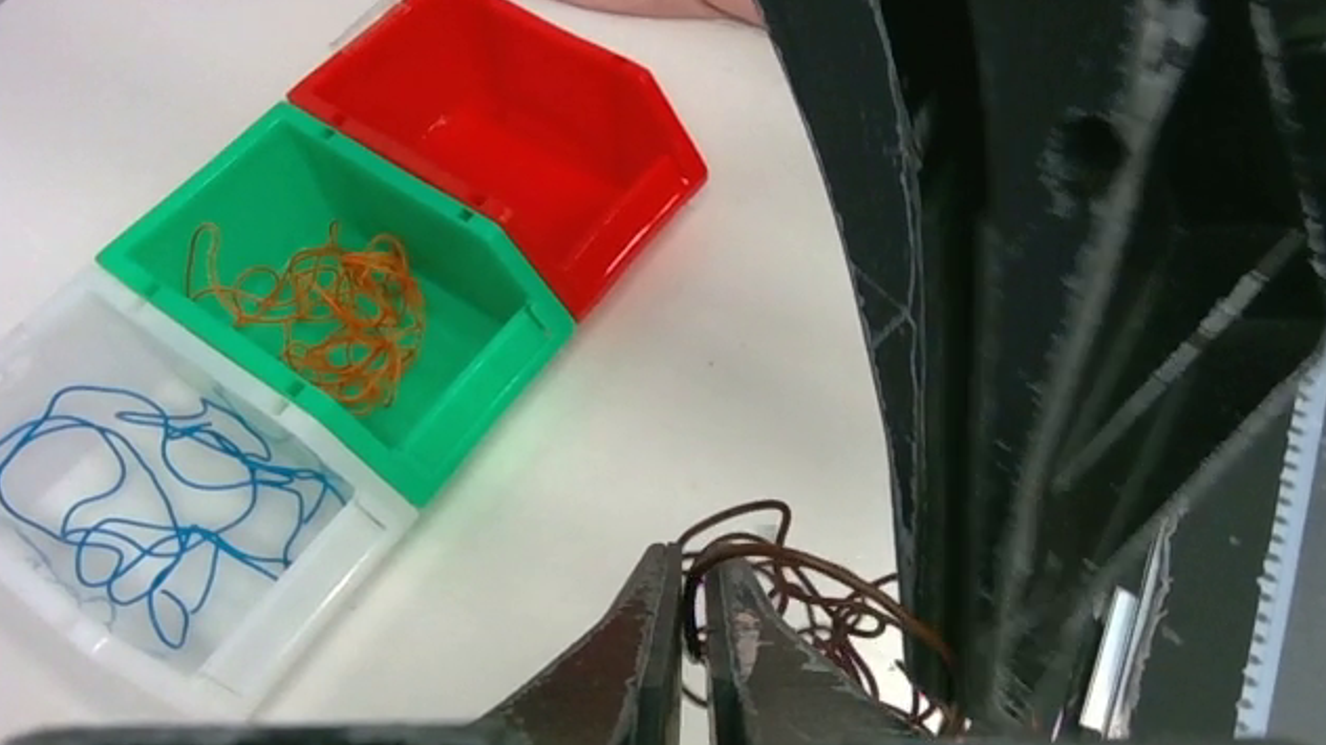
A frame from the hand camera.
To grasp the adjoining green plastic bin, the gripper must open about 0.119 metres.
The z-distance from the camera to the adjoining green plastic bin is 0.467 metres.
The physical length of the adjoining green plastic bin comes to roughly 0.184 metres.
